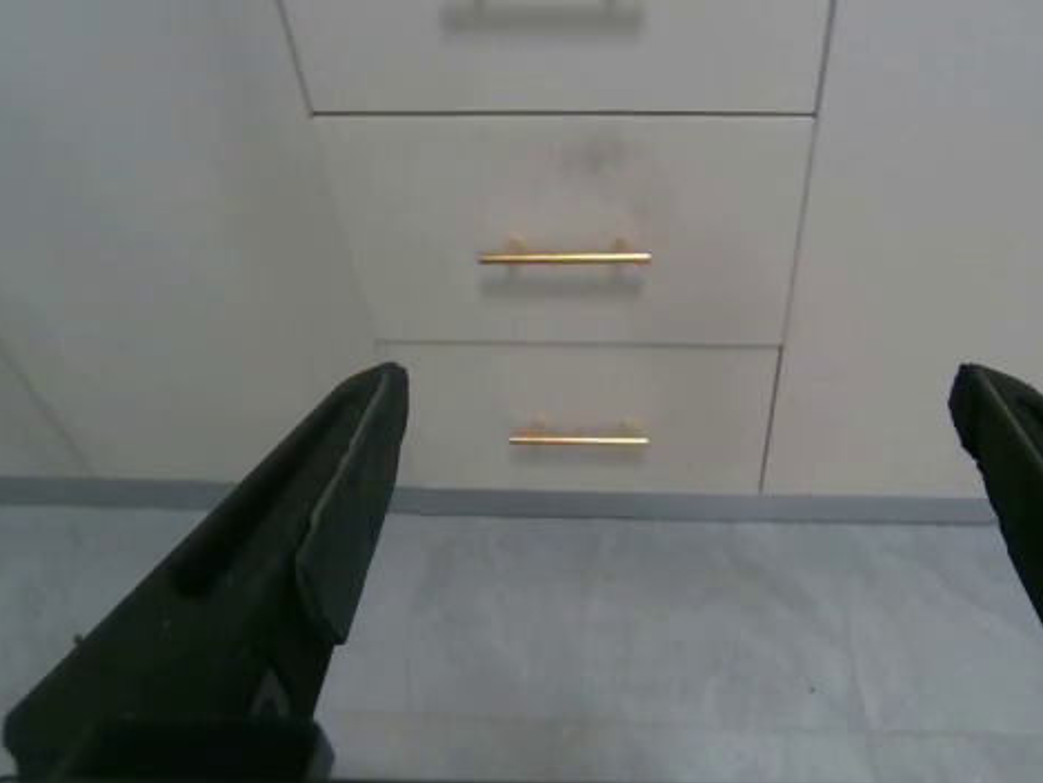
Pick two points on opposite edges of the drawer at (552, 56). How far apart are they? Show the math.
Real size ≈ 40.8 cm
Edges: (299, 56), (819, 56)
Size in the image = 819 - 299 = 520 px
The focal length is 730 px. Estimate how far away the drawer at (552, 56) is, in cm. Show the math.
Distance = focal length × real size / size in the image = 730 × 40.8 / 520 = 57.3 cm
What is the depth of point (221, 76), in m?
0.575
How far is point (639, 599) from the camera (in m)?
0.832
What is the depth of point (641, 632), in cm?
79.6
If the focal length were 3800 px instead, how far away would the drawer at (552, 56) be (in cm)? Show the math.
Distance = focal length × real size / size in the image = 3800 × 40.8 / 520 = 298.2 cm
